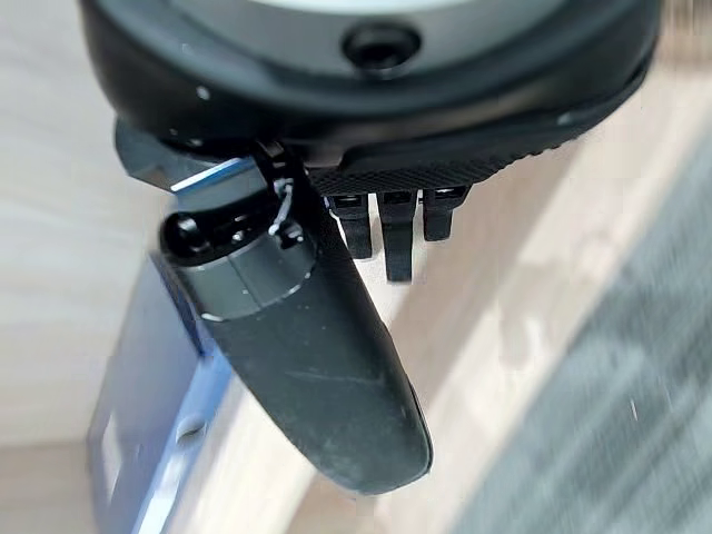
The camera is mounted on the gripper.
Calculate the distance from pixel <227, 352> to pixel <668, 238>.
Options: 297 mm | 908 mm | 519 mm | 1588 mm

519 mm

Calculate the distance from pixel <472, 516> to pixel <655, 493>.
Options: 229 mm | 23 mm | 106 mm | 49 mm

229 mm

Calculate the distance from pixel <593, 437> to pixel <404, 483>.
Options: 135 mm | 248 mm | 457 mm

457 mm

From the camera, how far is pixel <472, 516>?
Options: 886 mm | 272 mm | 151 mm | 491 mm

491 mm

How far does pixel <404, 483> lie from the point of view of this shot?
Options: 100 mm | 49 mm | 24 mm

100 mm

